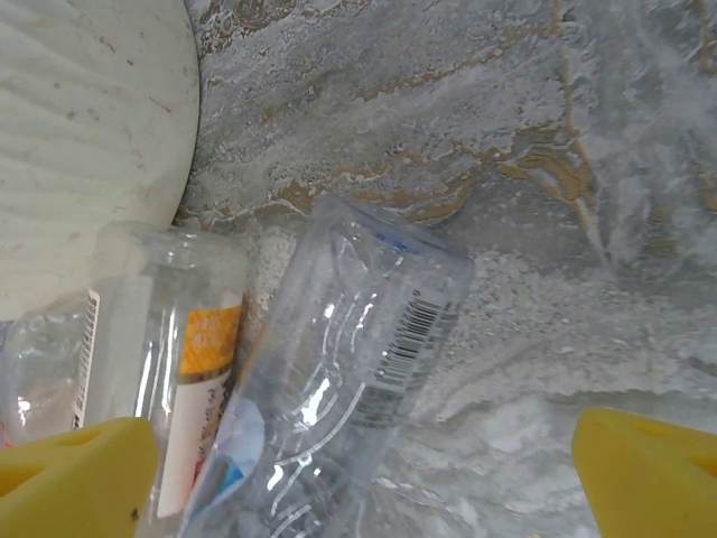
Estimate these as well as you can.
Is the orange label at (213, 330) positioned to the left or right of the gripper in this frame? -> Left.
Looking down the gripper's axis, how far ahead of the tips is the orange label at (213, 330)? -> ~0.070 m.
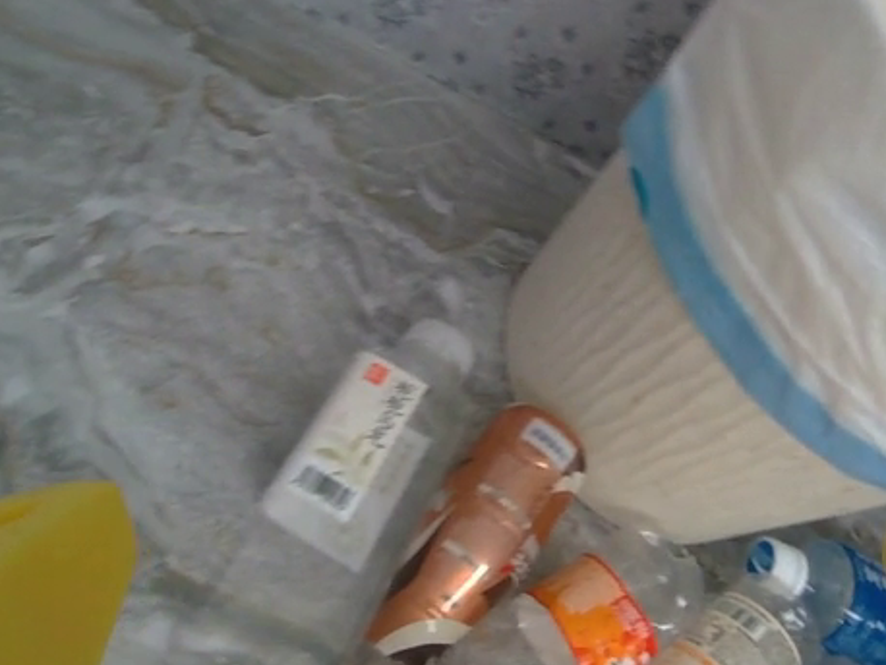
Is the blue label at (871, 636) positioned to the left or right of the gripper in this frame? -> Right.
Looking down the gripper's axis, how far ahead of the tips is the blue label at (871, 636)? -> ~0.216 m.
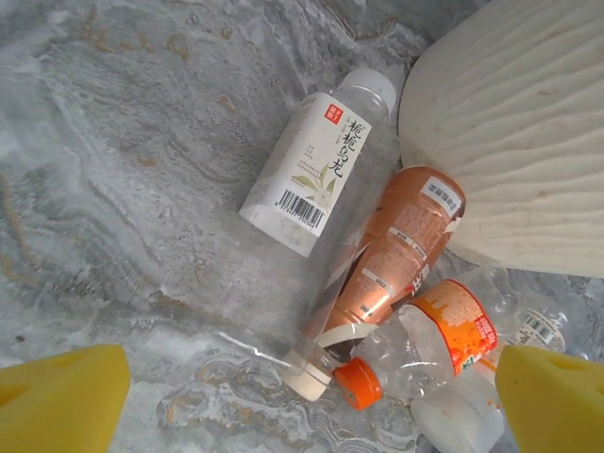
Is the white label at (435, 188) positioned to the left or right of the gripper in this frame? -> Right.
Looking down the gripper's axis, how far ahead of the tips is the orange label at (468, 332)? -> ~0.131 m.
